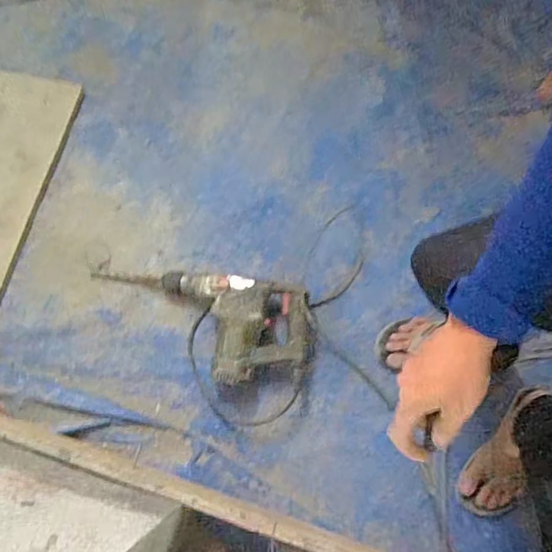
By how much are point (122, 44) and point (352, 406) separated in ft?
3.36

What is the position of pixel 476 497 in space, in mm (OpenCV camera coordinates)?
(381, 421, 890)

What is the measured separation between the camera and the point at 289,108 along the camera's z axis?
122.4 cm

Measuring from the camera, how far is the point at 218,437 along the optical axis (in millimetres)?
906

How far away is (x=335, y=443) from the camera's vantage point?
3.036ft

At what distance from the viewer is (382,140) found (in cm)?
119.4

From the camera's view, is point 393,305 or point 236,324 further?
point 393,305

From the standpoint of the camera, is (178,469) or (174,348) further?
(174,348)

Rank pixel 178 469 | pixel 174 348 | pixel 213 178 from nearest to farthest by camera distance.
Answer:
pixel 178 469 → pixel 174 348 → pixel 213 178

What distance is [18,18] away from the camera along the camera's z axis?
1183mm

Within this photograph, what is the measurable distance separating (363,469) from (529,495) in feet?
1.00

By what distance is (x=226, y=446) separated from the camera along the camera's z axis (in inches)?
35.54

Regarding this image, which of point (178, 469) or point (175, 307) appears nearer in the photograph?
point (178, 469)

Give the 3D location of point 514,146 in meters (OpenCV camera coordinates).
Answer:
(0.602, -0.326, 1.181)

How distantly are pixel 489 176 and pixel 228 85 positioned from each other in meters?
0.71

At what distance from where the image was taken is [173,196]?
1084mm

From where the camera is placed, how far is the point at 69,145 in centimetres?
108.9

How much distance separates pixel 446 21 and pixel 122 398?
1252 millimetres

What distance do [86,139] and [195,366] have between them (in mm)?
596

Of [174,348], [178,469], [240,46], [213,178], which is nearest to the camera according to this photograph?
[178,469]

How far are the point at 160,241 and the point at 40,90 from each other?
0.50 metres

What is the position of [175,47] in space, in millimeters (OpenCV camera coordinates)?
(-255, -581, 1190)

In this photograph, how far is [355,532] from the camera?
0.88 meters
